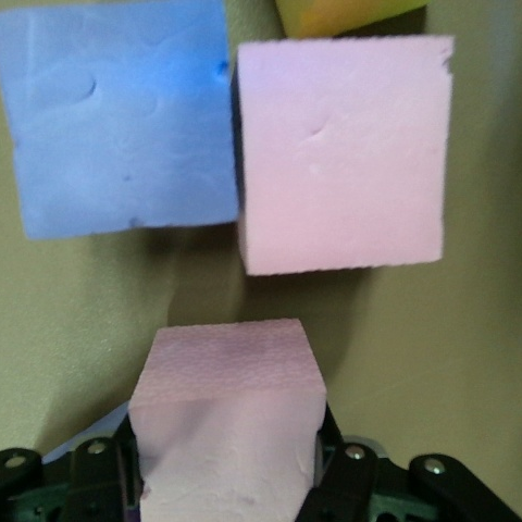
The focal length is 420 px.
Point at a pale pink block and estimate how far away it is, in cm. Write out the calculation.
Location: (347, 116)
Edges: (345, 40), (347, 267)
Apparent span = √((347 − 345)² + (267 − 40)²) = 227 px
Real span ≈ 6.2 cm
Distance from the camera = focal length × real span ÷ apparent span = 420 × 6.2 ÷ 227 = 11.5 cm
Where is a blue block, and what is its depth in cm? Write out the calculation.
Location: (115, 89)
Edges: (8, 125), (229, 106)
Apparent span = √((229 − 8)² + (125 − 106)²) = 222 px
Real span ≈ 5.9 cm
Distance from the camera = focal length × real span ÷ apparent span = 420 × 5.9 ÷ 222 = 11.2 cm
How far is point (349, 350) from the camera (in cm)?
19.6
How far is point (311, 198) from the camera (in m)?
0.119
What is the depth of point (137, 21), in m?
0.107
